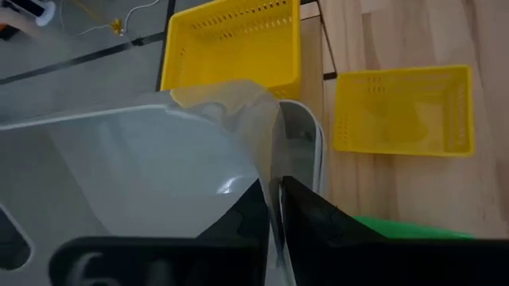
Query: What's the camera depth reading for the yellow basket at (406,114)? Report lengths in m. Roughly is fine. Answer in JSON.
Result: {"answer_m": 0.36}
Query: Is the yellow basket at (406,114) located on the left relative to the gripper in this image? Answer in JSON.
Result: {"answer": false}
